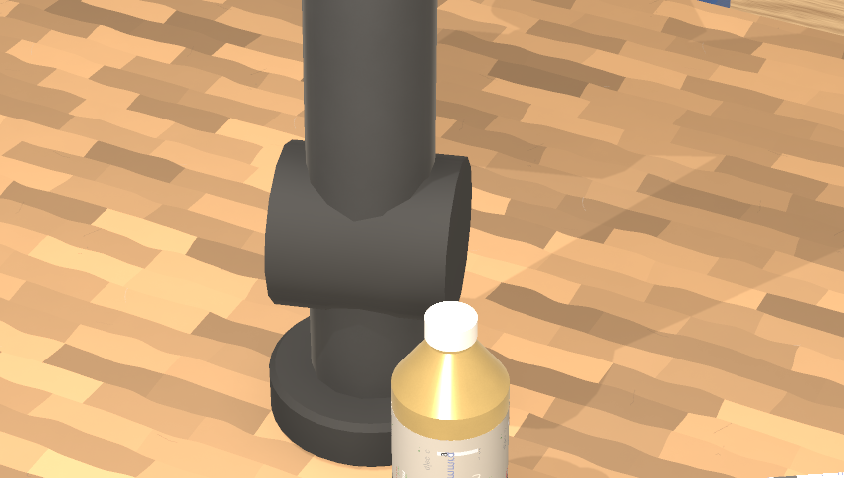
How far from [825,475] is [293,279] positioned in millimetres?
337

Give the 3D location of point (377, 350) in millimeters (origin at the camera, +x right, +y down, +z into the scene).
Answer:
(-27, 68, 1453)

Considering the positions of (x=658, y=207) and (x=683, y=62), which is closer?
(x=658, y=207)

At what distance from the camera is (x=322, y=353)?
1473mm

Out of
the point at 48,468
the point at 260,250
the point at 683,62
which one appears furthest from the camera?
the point at 683,62

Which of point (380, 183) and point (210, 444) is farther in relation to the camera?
point (210, 444)

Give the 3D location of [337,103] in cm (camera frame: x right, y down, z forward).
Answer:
(-4.8, -7.7, 136.0)

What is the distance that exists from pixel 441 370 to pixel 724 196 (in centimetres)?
43.0

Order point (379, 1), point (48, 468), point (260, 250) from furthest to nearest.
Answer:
point (260, 250), point (48, 468), point (379, 1)

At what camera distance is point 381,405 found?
1470mm

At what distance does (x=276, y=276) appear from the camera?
1.416 meters

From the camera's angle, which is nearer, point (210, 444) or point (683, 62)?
point (210, 444)

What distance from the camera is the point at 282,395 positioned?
1.482m

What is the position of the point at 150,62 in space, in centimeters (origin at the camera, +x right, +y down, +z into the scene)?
(-21.1, -13.8, 185.7)

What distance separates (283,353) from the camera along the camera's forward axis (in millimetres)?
1512

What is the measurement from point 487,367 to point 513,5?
24.65 inches

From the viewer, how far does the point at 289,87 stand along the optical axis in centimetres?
182.8

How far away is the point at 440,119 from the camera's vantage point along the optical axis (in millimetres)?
1792

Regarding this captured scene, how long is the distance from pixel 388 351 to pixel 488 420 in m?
0.118

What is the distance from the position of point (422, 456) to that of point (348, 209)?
0.495 feet

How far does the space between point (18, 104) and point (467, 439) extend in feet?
1.973

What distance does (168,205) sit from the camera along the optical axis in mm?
1702

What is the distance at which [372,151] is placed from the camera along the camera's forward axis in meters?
1.372
